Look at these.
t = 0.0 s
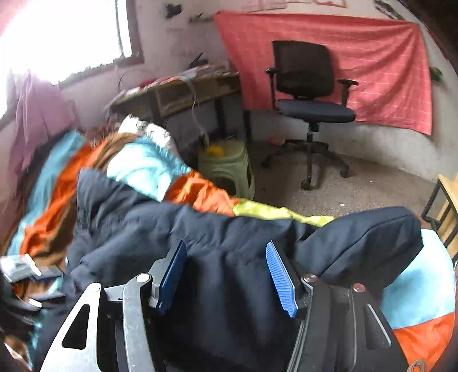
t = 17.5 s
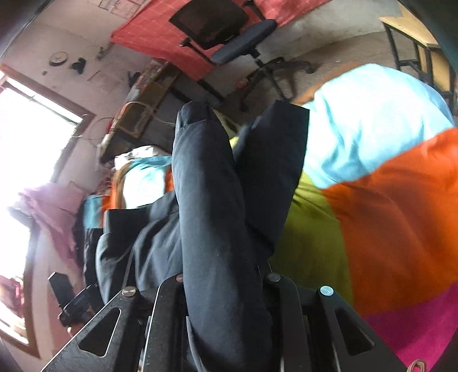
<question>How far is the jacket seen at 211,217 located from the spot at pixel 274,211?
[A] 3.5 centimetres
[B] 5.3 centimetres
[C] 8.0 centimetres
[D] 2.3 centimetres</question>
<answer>[B]</answer>
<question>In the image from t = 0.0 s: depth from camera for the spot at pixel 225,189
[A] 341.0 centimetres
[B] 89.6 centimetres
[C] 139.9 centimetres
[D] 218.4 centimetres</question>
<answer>[B]</answer>
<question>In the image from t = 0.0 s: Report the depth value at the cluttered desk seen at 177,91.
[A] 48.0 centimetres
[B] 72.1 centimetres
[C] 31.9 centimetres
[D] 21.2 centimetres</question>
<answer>[B]</answer>
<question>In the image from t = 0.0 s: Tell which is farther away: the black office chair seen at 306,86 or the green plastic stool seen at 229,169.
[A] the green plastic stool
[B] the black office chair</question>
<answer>[B]</answer>
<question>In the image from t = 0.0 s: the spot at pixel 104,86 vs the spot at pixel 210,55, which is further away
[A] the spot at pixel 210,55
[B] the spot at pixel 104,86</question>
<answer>[A]</answer>
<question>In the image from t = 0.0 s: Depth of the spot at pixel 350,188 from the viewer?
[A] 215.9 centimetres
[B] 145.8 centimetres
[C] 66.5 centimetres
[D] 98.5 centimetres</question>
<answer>[D]</answer>
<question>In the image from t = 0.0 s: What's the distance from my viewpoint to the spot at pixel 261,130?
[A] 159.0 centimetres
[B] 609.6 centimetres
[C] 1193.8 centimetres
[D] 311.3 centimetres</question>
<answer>[A]</answer>
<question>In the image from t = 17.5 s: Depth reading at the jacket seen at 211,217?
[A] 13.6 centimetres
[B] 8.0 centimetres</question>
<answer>[B]</answer>
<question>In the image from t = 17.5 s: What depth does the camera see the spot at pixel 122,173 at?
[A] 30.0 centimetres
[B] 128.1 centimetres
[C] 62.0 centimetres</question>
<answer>[C]</answer>
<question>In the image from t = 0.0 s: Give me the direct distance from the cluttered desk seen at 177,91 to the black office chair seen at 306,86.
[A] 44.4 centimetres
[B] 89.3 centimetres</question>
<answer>[B]</answer>
